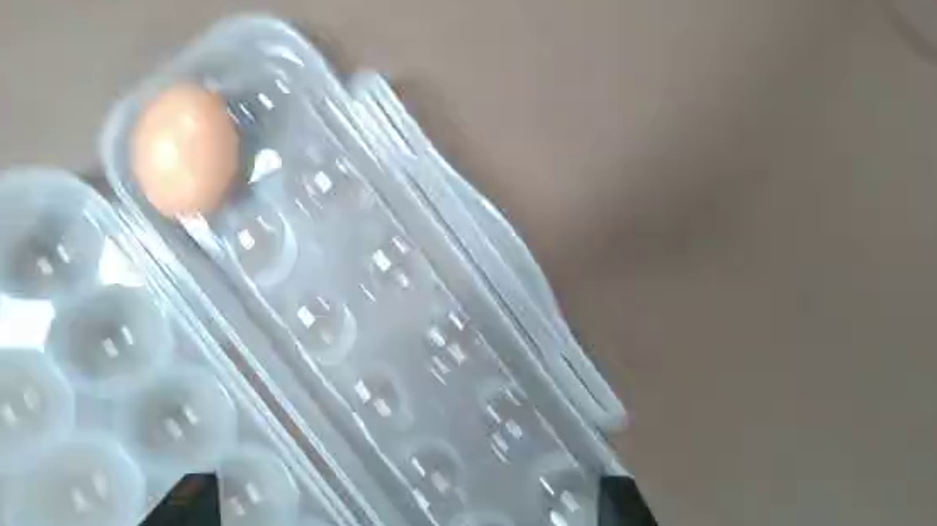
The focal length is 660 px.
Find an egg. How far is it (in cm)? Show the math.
Pixel: (185, 156)
Endpoints: (185, 83), (185, 214)
Size in the image = 214 - 83 = 131 px
Actual size ≈ 5.6 cm
Distance = focal length · actual size / size in the image = 660 · 5.6 / 131 = 28.2 cm
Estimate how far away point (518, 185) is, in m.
0.311
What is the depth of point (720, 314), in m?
0.318
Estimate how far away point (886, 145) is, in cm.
31.3
